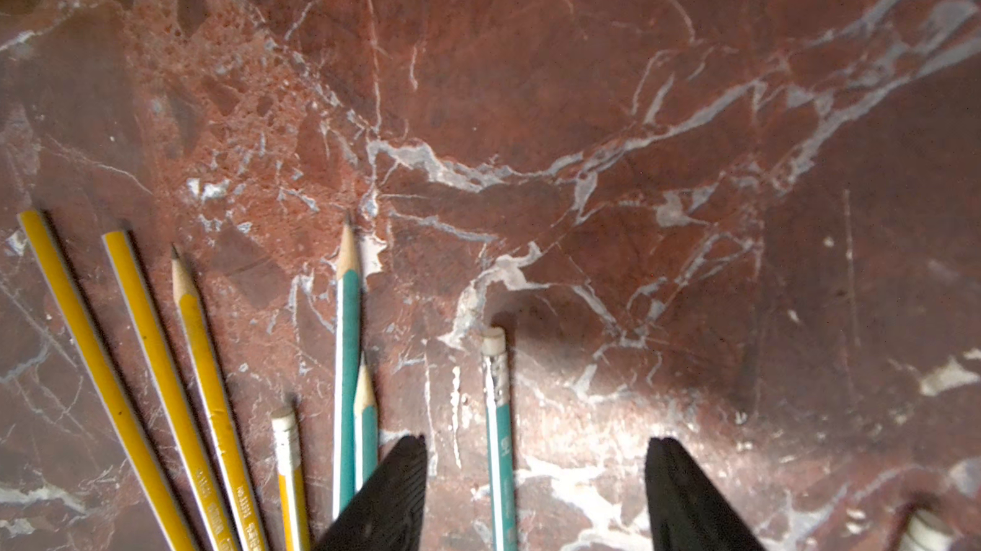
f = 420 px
> What is the fingertip distance to the teal pencil seen at 501,451?
It measures 1.4 inches.
